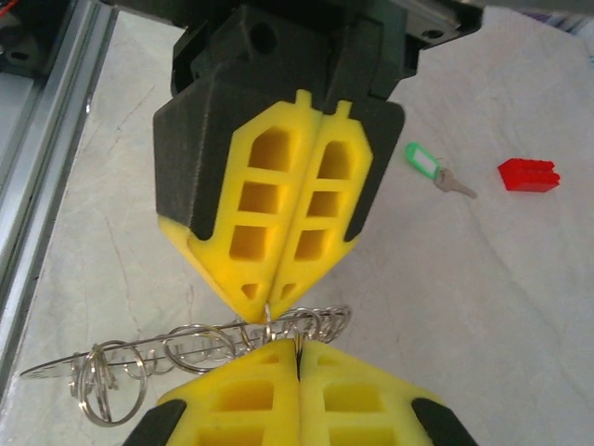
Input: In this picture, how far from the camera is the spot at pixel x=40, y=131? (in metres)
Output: 0.259 metres
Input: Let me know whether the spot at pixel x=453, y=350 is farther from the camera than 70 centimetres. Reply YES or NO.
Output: NO
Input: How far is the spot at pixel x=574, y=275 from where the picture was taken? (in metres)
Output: 0.387 metres
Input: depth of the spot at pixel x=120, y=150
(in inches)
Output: 10.7 inches
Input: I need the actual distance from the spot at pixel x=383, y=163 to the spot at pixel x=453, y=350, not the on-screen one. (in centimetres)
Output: 25.8 centimetres
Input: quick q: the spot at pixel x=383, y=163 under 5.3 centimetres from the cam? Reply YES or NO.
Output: NO
